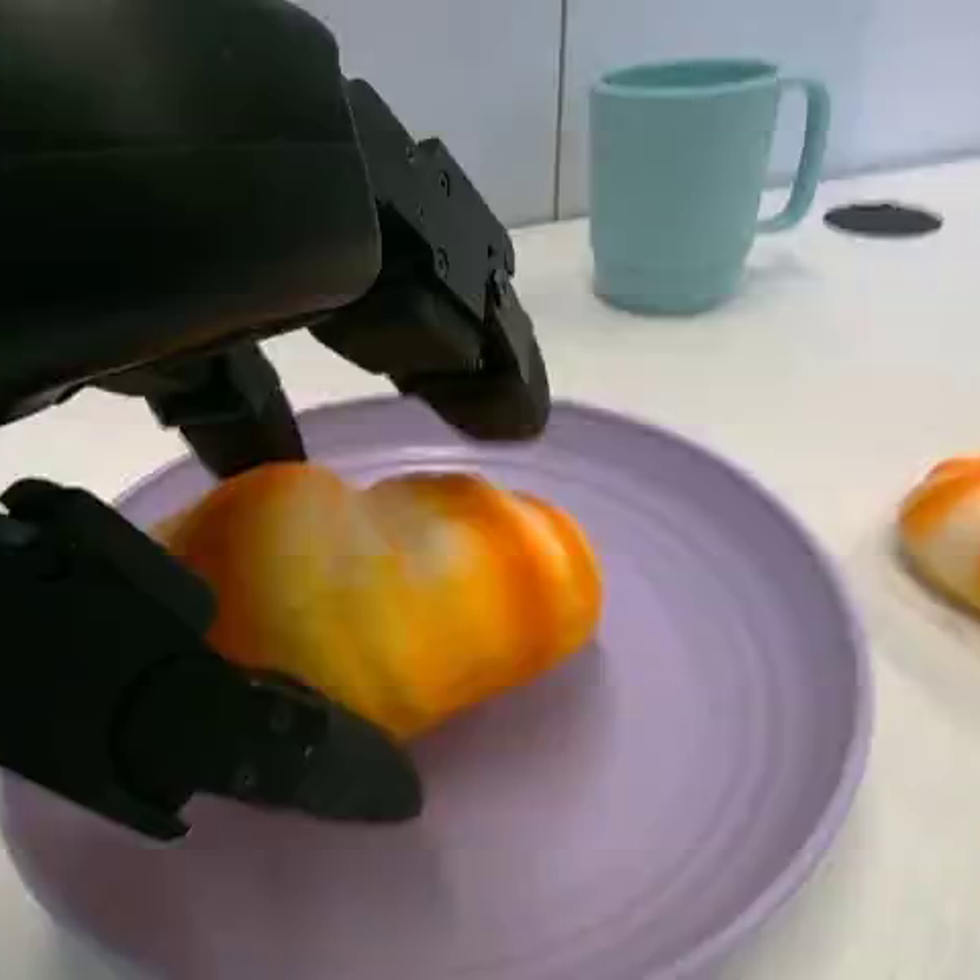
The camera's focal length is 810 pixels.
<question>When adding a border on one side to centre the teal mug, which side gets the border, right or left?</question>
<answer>right</answer>
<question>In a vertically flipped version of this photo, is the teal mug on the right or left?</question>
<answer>right</answer>
